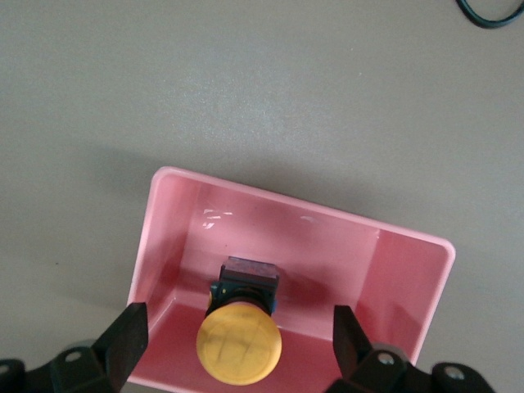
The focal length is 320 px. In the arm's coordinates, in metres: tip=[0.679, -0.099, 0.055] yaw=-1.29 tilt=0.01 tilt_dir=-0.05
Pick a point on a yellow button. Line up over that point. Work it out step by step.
Yellow button: at (239, 340)
Spot straight below the gripper: (243, 313)
Error right in the image ≈ -0.001 m
Error up in the image ≈ 0.000 m
Image right, in the arm's axes = (cos(yaw), sin(yaw)) = (cos(-1.29), sin(-1.29)) = (0.277, -0.961)
Image up, in the arm's axes = (-sin(yaw), cos(yaw)) = (0.961, 0.277)
Move = error right × image right + error up × image up = -0.001 × (0.277, -0.961) + 0.000 × (0.961, 0.277) = (0.000, 0.001) m
Goal = tip + move = (0.679, -0.099) + (0.000, 0.001) = (0.679, -0.098) m
Length of the move = √(0.000² + 0.001²) = 0.001 m
Lined up before the move (within 0.02 m)? 0.001 < 0.02, so yes
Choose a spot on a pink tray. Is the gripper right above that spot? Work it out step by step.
Pink tray: at (336, 257)
Spot straight below the gripper: (243, 313)
Error right in the image ≈ 0.061 m
Error up in the image ≈ 0.013 m
Image right, in the arm's axes = (cos(yaw), sin(yaw)) = (cos(-1.29), sin(-1.29)) = (0.277, -0.961)
Image up, in the arm's axes = (-sin(yaw), cos(yaw)) = (0.961, 0.277)
Move = error right × image right + error up × image up = 0.061 × (0.277, -0.961) + 0.013 × (0.961, 0.277) = (0.029, -0.055) m
Goal = tip + move = (0.679, -0.099) + (0.029, -0.055) = (0.708, -0.154) m
Length of the move = √(0.029² + (-0.055)²) = 0.062 m
Lined up (within 0.02 m)? 0.062 ≥ 0.02, so no
